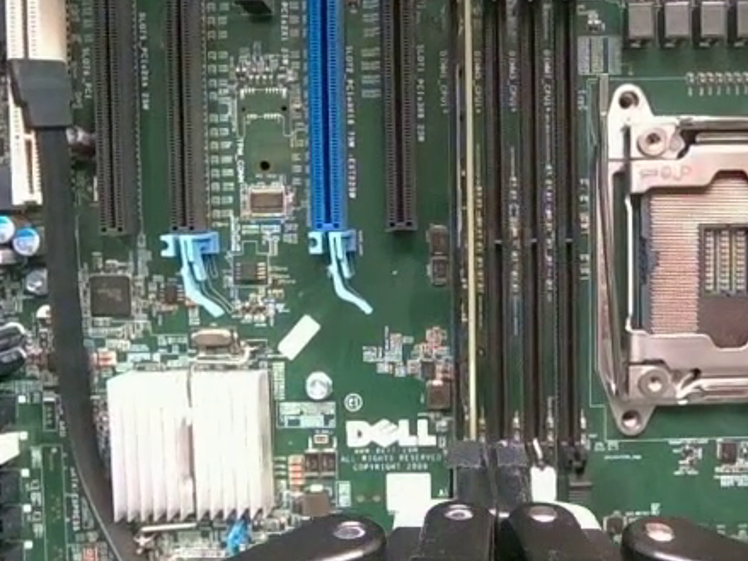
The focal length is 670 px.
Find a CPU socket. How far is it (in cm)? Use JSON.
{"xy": [723, 213], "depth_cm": 19.4}
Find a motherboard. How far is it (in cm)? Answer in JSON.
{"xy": [457, 140], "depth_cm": 19.1}
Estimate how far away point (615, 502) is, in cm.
19.9
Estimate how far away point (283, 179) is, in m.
0.20
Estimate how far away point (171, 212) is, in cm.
19.1
